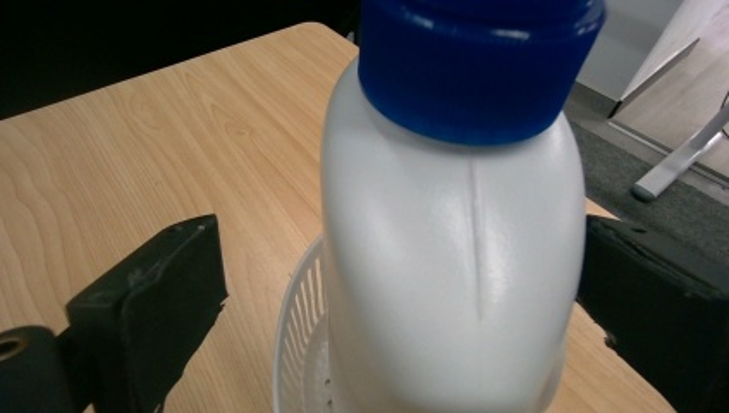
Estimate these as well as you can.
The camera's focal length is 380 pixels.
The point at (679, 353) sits 2.6 inches from the camera.
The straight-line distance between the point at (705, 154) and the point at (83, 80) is 70.1 inches.
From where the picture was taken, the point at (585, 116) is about 53.2 inches away.
